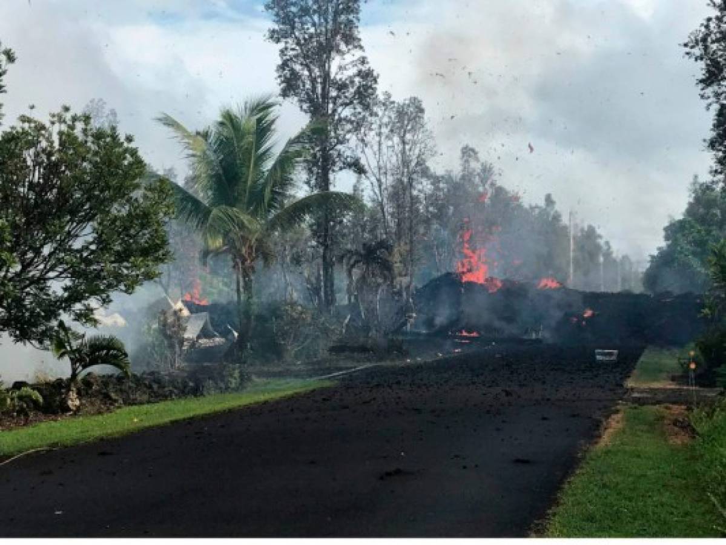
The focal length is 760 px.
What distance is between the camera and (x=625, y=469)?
9.48 m

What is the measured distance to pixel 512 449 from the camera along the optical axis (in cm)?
1094

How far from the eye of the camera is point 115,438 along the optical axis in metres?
12.6

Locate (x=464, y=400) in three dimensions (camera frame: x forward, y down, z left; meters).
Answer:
(16.47, 2.79, -2.20)

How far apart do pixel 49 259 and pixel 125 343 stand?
3026cm

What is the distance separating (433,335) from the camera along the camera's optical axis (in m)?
42.8

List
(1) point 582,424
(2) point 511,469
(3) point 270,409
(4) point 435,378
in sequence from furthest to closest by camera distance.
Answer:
1. (4) point 435,378
2. (3) point 270,409
3. (1) point 582,424
4. (2) point 511,469

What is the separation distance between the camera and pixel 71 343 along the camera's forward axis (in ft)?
52.8

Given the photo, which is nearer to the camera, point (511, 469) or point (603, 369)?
point (511, 469)

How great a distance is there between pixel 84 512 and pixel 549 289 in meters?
42.9

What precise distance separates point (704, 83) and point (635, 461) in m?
18.7

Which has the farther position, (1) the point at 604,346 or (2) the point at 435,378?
(1) the point at 604,346

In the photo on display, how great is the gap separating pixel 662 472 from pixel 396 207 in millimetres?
46189

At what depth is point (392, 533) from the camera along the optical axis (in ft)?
22.4

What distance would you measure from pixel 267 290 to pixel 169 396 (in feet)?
190

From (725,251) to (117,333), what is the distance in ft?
123

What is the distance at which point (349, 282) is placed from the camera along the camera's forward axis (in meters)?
40.2

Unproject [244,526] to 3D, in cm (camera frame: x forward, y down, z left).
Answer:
(714, 240, 112)

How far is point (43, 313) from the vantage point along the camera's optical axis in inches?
596

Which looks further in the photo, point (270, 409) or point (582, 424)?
point (270, 409)

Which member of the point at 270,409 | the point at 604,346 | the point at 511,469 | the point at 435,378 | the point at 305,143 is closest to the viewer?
the point at 511,469

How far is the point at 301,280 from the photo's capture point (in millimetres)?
71750

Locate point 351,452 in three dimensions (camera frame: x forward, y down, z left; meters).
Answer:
(10.75, 2.55, 0.16)
